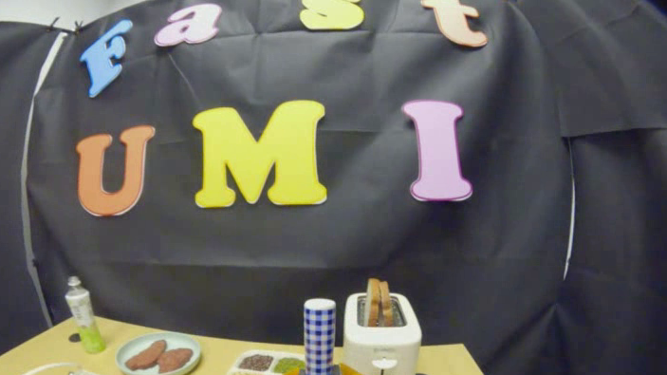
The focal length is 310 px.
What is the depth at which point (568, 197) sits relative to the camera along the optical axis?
2.311ft

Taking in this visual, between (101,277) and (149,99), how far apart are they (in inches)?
25.13

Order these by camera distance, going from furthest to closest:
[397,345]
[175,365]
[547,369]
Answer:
1. [547,369]
2. [175,365]
3. [397,345]

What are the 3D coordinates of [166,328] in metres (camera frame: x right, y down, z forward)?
(-0.487, 0.441, 0.693)

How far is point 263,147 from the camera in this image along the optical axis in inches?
29.51

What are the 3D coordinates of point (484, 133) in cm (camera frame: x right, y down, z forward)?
(39.1, -18.3, 72.8)

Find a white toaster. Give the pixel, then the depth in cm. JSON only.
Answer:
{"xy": [381, 342], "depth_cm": 38.0}

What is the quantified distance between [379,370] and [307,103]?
68.7 centimetres

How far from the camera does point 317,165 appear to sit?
2.435ft

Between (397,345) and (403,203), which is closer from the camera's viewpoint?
(397,345)

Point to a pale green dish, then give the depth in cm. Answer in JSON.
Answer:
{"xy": [158, 358], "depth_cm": 46.2}

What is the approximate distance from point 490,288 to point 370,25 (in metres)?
0.89

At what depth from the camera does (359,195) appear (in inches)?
28.84

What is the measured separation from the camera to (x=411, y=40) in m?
0.75

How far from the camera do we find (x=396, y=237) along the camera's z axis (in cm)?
71.7

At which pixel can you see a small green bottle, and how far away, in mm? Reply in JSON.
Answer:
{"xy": [85, 315], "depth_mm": 457}

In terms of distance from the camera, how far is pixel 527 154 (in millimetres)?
725

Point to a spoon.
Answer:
(320, 346)

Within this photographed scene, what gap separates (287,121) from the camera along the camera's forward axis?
752 mm

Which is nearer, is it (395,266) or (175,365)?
(175,365)

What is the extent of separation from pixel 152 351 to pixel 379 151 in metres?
0.75
